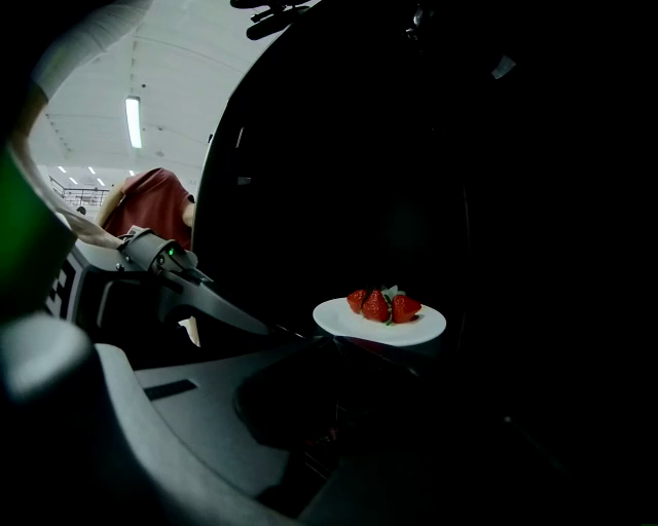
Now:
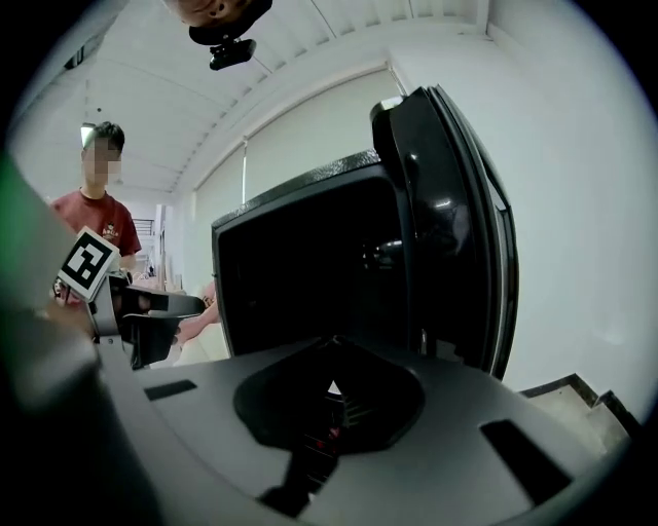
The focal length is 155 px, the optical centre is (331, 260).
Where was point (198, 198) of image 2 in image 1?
hidden
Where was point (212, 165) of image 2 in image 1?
hidden
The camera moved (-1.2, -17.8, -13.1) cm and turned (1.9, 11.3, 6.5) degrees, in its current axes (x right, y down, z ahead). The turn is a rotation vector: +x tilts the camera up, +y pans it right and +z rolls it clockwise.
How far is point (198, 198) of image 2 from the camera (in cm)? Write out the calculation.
Match in image 1: hidden, so can't triangulate
Estimated depth ≈ 206.1 cm
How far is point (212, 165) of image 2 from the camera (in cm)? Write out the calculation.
Match in image 1: hidden, so can't triangulate
Estimated depth ≈ 177.8 cm
